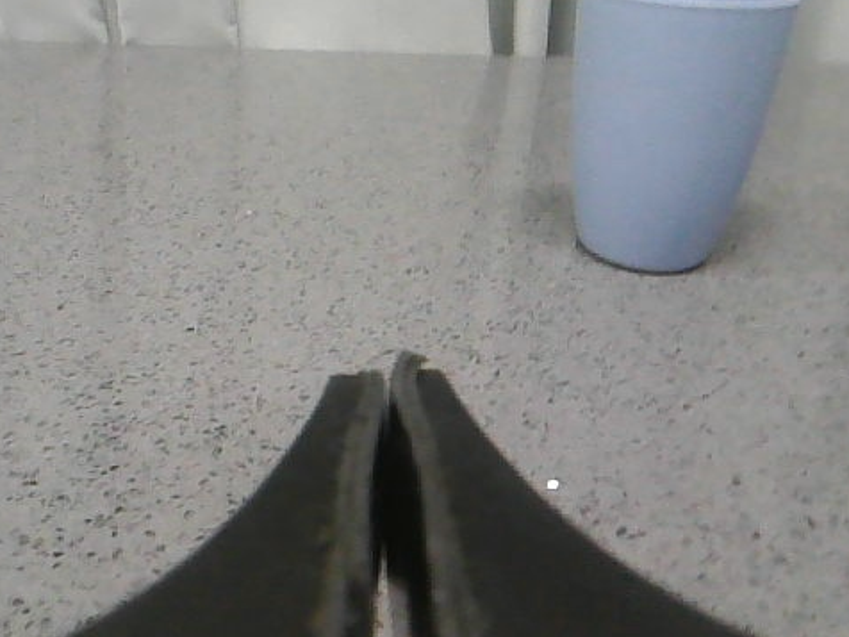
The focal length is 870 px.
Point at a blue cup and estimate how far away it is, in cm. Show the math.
Pixel: (678, 47)
Edge pixels: (573, 109), (761, 130)
Size in the image = sqrt((761 - 573)^2 + (130 - 109)^2) = 189 px
Physical size: about 6.8 cm
Distance = focal length * physical size / size in the image = 870 * 6.8 / 189 = 31.3 cm
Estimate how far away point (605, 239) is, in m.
0.352
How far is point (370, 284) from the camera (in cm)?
33.1
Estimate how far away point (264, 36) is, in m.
0.675
